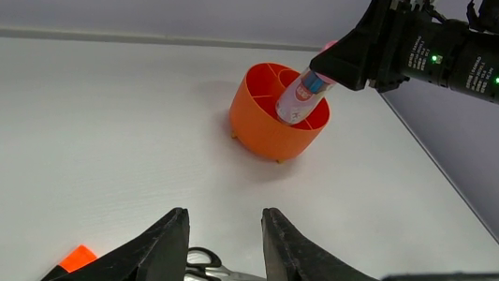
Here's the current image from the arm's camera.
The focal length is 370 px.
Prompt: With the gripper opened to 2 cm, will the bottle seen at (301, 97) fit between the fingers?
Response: No.

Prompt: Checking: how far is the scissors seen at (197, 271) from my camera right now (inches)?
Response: 17.4 in.

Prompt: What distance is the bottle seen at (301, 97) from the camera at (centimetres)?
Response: 47.9 cm.

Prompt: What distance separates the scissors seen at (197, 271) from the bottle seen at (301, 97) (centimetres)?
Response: 25.7 cm.

